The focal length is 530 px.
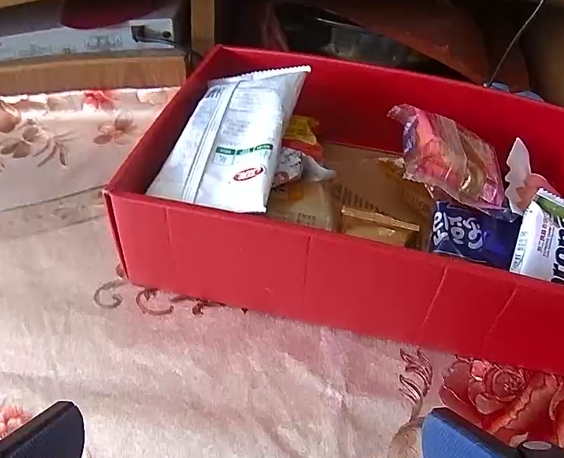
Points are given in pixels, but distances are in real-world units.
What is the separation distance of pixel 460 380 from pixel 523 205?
118 mm

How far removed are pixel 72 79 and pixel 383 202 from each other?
27.1 centimetres

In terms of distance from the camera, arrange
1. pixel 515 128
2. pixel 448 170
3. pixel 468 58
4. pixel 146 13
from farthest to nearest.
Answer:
pixel 468 58, pixel 146 13, pixel 515 128, pixel 448 170

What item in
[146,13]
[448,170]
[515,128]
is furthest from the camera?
[146,13]

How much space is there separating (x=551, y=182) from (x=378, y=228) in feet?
0.548

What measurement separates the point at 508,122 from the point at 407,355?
19.7 centimetres

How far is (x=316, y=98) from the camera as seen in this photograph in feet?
1.263

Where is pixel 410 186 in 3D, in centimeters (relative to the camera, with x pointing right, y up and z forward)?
(9.1, 3.1, 36.8)

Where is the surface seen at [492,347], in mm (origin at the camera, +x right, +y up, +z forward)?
(112, -60, 259)

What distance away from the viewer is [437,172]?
28.1 cm

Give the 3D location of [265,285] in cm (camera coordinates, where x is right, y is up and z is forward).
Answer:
(-0.8, -2.9, 26.8)

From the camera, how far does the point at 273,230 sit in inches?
9.42

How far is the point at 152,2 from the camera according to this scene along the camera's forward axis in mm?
447

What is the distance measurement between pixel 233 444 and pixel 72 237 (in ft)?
0.568

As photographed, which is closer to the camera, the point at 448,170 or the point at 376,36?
the point at 448,170

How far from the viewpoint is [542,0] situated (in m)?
0.404

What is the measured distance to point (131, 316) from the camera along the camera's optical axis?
0.916 ft

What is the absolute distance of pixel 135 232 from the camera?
0.867 feet

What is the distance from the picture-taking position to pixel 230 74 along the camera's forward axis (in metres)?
0.384

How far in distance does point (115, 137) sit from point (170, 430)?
0.839ft

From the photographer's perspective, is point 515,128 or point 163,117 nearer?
point 163,117

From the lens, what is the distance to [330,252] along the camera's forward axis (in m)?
0.239

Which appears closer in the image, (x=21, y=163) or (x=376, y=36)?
(x=21, y=163)
